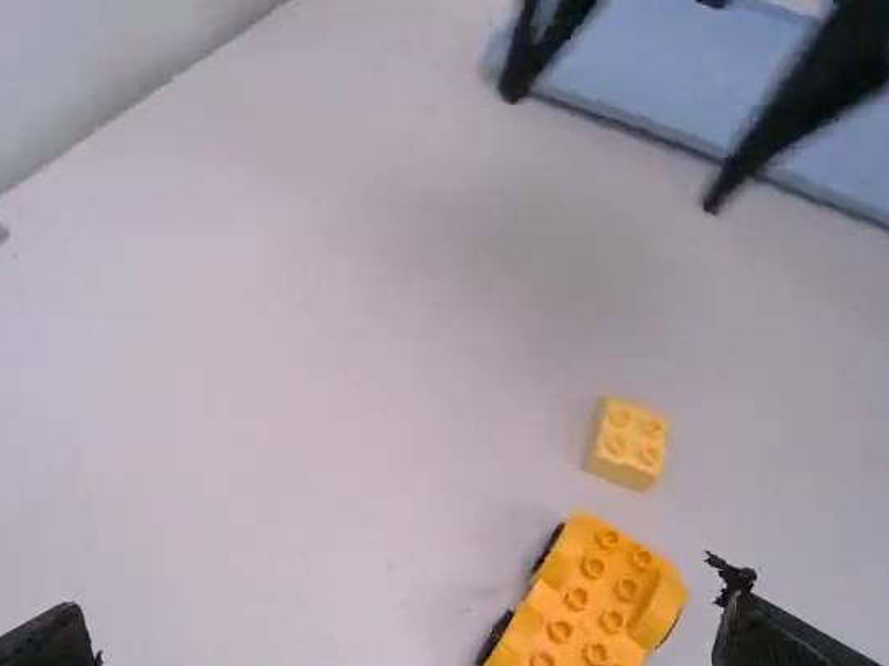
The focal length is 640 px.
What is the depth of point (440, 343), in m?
0.36
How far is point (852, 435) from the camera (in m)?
0.35
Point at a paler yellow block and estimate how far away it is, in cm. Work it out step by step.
Position in the image: (629, 443)
Edges: (619, 483), (639, 405)
Size in pixels = √((639 - 619)² + (483 - 405)²) = 81 px
True size ≈ 4.1 cm
Depth = focal length · true size / size in pixels = 640 · 4.1 / 81 = 32.4 cm
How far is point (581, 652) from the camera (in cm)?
25.4
